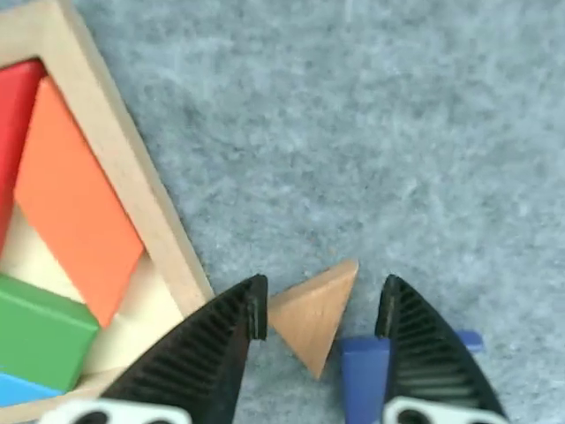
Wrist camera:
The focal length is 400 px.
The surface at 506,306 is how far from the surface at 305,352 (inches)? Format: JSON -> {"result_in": 2.8}
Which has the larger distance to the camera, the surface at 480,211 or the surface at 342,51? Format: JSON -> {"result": "surface at 480,211"}
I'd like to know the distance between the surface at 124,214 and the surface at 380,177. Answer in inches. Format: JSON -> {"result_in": 2.9}
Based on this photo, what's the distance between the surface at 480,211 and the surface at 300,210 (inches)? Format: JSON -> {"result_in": 2.1}
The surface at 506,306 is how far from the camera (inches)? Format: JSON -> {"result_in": 5.4}
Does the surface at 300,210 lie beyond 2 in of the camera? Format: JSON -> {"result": true}
